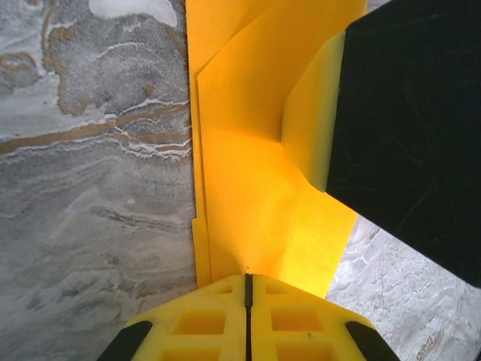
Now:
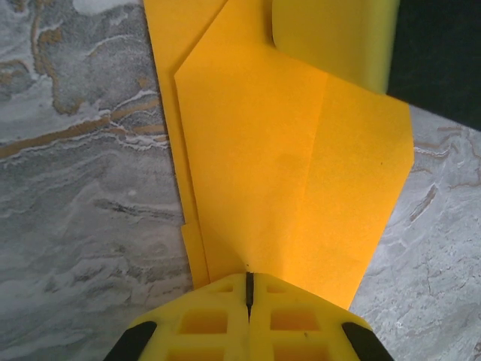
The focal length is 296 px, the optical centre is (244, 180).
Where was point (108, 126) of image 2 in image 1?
[112, 131]
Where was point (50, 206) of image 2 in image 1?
[44, 211]
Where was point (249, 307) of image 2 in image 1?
on the gripper
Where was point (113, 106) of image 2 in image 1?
[119, 111]
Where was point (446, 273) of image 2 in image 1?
[395, 288]
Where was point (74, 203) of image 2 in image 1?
[70, 209]
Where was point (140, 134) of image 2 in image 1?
[143, 141]
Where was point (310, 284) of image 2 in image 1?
hidden
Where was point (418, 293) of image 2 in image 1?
[375, 307]
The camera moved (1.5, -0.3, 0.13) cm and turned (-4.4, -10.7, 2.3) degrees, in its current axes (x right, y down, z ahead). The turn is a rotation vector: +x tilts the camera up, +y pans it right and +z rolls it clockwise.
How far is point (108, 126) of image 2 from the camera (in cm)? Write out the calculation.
Same point in image 1: (112, 131)
Lens distortion: small
Corrected for the turn = (112, 131) rotated by (4.4, 10.7, -2.3) degrees = (170, 115)
Disparity in x = 170 - 108 = 62 px
Pixels from centre = 170 - 244 = -74 px
Depth = (focal length × move right - pixels from centre × move ahead) / disparity = (296 × 1.5 - (-74) × 0.13) / 62 = (444 - (-9.62)) / 62 = 453.62 / 62 = 7.3 cm
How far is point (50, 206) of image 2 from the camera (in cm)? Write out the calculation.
Same point in image 1: (44, 211)
Lens distortion: small
Corrected for the turn = (44, 211) rotated by (4.4, 10.7, -2.3) degrees = (118, 192)
Disparity in x = 118 - 50 = 68 px
Pixels from centre = 118 - 244 = -126 px
Depth = (focal length × move right - pixels from centre × move ahead) / disparity = (296 × 1.5 - (-126) × 0.13) / 68 = (444 - (-16.38)) / 68 = 460.38 / 68 = 6.8 cm
